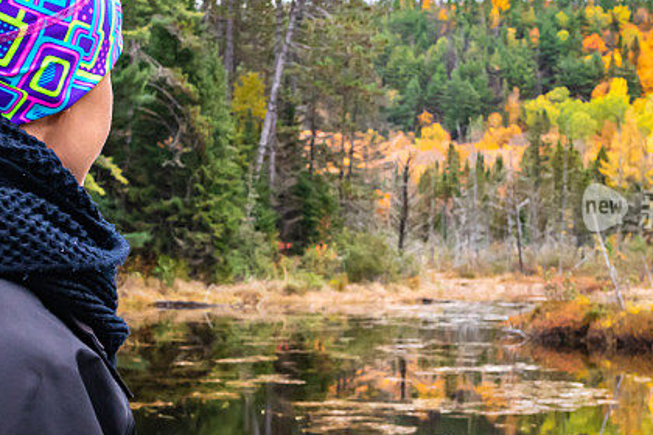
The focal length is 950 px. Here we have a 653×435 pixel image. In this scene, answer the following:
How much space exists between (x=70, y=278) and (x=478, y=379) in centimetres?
1325

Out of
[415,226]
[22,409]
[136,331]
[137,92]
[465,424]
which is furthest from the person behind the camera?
[415,226]

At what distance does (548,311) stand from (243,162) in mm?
14962

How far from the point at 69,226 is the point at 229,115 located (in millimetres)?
28669

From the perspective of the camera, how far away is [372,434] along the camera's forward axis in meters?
10.1

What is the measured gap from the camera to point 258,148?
3452cm

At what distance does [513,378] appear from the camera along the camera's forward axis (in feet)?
46.4

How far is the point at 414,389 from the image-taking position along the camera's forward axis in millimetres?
13010

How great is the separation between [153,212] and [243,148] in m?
5.63

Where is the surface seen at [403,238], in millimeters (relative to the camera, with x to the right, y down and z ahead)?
(3466, 943, 42854)

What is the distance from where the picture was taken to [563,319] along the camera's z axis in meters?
19.6

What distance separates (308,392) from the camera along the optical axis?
1239cm

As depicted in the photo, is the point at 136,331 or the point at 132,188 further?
the point at 132,188

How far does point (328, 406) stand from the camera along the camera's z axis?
11474mm

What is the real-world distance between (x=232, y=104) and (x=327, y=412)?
23675 mm

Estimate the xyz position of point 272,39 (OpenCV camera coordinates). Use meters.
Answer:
(-2.34, -7.75, 41.16)

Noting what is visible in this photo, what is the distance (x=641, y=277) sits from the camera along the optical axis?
119ft

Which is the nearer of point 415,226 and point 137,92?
point 137,92

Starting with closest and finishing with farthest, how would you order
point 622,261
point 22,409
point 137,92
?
point 22,409 → point 137,92 → point 622,261

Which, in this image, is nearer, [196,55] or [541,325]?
[541,325]

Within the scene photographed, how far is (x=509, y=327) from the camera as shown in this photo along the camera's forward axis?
21.5 meters

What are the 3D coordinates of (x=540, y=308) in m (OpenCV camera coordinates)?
(4.61, 1.96, 20.60)

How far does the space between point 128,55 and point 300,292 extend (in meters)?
9.00
